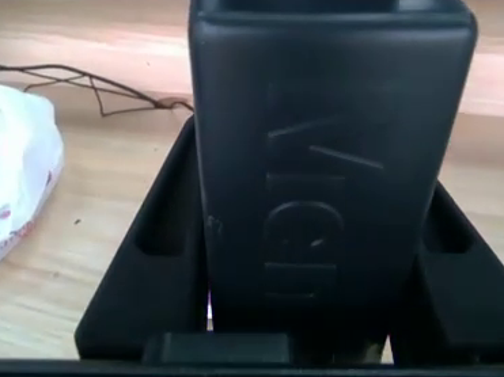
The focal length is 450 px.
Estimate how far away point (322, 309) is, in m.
0.082
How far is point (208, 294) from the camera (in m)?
0.084
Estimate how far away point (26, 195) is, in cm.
34.6
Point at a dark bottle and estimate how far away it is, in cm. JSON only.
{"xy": [332, 30], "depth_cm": 5.4}
